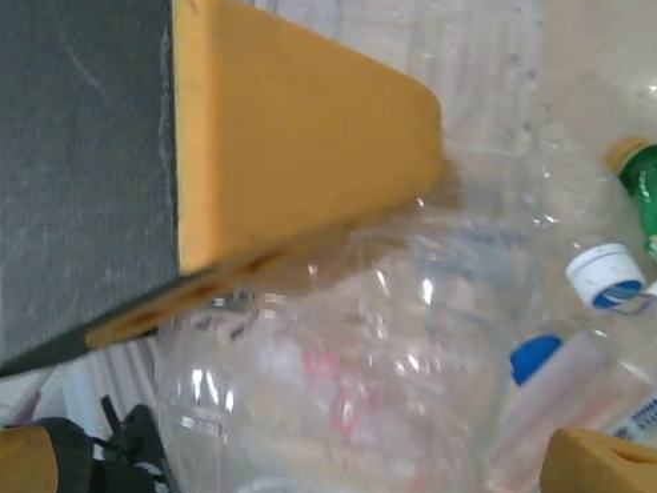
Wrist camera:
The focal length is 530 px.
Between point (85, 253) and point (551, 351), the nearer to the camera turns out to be point (85, 253).
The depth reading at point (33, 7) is 7 centimetres.
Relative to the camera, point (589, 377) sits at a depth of 23 centimetres.
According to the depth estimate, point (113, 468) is 41 centimetres from the camera.
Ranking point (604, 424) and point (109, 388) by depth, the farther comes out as point (109, 388).
